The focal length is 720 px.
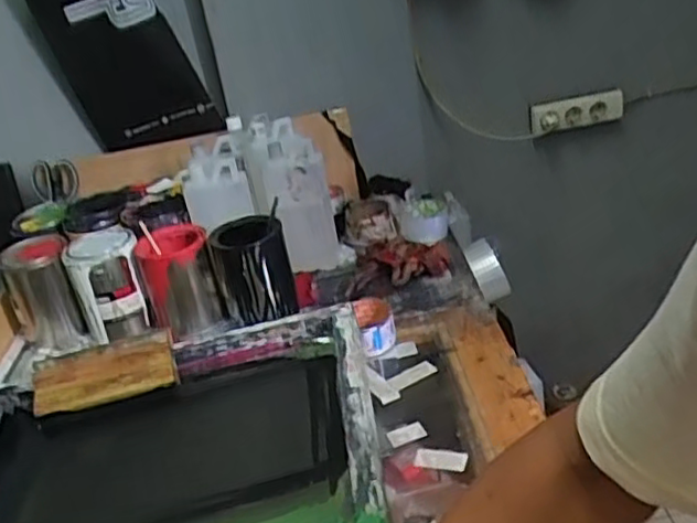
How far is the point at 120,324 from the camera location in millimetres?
1056

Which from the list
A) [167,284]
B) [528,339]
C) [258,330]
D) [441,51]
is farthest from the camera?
[528,339]

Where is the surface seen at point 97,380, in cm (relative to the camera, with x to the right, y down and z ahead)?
(-31.0, 14.7, 88.9)

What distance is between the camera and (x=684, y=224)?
1.674 meters

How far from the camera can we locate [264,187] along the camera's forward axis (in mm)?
1081

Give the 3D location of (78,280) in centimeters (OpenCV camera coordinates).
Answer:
(-38.6, 2.8, 102.9)

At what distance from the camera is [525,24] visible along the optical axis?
1.315 metres

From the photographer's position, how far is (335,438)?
77.7 centimetres

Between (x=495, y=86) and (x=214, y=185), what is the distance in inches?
23.38

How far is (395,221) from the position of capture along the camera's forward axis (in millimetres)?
1216

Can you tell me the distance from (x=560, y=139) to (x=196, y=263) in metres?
0.821

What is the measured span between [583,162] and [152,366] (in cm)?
101.9

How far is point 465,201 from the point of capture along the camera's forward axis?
4.663 ft

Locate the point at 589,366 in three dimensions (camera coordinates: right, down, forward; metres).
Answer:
(0.596, 0.260, 1.777)

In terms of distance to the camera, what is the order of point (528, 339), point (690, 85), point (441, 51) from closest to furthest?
point (441, 51) < point (690, 85) < point (528, 339)

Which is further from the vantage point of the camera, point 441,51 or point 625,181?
point 625,181

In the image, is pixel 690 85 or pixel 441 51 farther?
pixel 690 85

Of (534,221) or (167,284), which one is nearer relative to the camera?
(167,284)

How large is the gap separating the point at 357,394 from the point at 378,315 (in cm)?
25.4

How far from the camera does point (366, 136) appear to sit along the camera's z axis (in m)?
1.339

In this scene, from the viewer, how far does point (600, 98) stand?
4.659 feet

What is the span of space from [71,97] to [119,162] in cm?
18.3

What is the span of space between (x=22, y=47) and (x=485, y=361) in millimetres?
953
